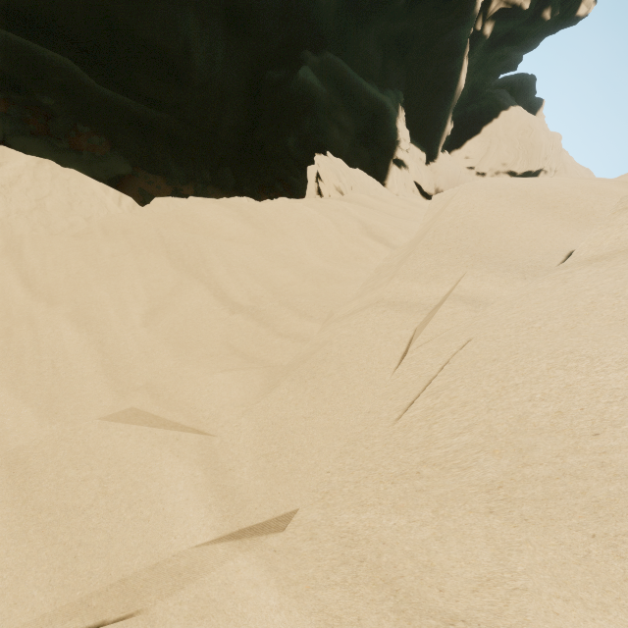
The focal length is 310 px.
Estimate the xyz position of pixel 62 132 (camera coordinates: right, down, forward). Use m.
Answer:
(-15.51, -11.15, 19.34)

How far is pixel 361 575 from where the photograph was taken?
135 centimetres

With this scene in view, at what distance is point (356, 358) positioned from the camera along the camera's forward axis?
2.62 metres

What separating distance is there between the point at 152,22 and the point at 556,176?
81398 millimetres

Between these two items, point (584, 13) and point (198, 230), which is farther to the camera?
point (584, 13)

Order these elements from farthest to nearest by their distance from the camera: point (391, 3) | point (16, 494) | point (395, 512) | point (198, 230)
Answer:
point (391, 3)
point (198, 230)
point (16, 494)
point (395, 512)

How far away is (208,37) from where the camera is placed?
19.8 m

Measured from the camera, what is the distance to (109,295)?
204 inches

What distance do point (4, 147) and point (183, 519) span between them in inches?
542

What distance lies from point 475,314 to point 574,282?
559 mm

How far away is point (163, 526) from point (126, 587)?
34 centimetres

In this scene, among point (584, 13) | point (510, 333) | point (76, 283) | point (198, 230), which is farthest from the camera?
point (584, 13)

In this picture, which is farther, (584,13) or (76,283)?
(584,13)

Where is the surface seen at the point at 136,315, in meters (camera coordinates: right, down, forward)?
(-2.74, 0.02, 4.85)

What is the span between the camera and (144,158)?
2259cm

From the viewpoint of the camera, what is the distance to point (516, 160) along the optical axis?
47125mm

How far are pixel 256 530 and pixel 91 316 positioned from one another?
14.2 feet

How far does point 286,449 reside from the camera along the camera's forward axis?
238 centimetres

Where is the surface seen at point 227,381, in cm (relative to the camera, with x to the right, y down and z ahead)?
(-86, 66, 311)

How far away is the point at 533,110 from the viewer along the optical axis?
64.8 meters

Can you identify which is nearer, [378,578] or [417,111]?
[378,578]

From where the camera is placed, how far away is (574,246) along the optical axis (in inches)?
110

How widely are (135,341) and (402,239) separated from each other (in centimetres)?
511
